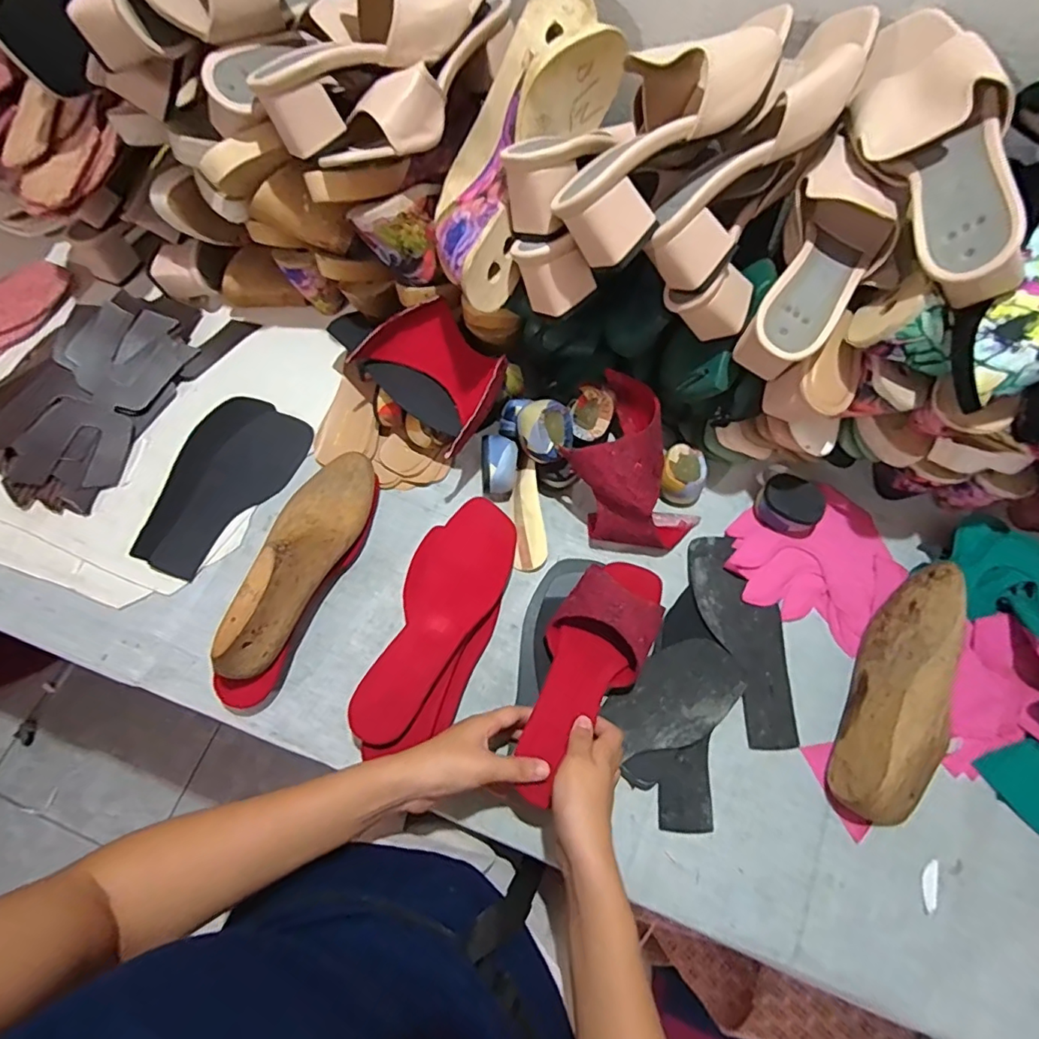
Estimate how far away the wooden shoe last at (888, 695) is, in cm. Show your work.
Edges: (940, 561), (868, 825)
Real size ≈ 24.6 cm
Size in pixels = √((940 - 868)² + (825 - 561)²) = 274 px
Focal length ≈ 550 px
Distance from the camera = focal length · real size / size in pixels = 550 · 24.6 / 274 = 49.4 cm
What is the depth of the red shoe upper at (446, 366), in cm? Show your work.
Edges: (379, 325), (482, 424)
Real size ≈ 14.7 cm
Size in pixels = √((482 - 379)² + (424 - 325)²) = 143 px
Distance from the camera = focal length · real size / size in pixels = 550 · 14.7 / 143 = 56.5 cm
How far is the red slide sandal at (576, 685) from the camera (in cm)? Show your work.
Edges: (635, 564), (520, 795)
Real size ≈ 23.7 cm
Size in pixels = √((635 - 520)² + (795 - 564)²) = 258 px
Distance from the camera = focal length · real size / size in pixels = 550 · 23.7 / 258 = 50.5 cm
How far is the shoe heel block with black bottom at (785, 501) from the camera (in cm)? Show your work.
Edges: (759, 489), (821, 519)
Real size ≈ 7.2 cm
Size in pixels = √((821 - 759)² + (519 - 489)²) = 69 px
Distance from the camera = focal length · real size / size in pixels = 550 · 7.2 / 69 = 57.4 cm
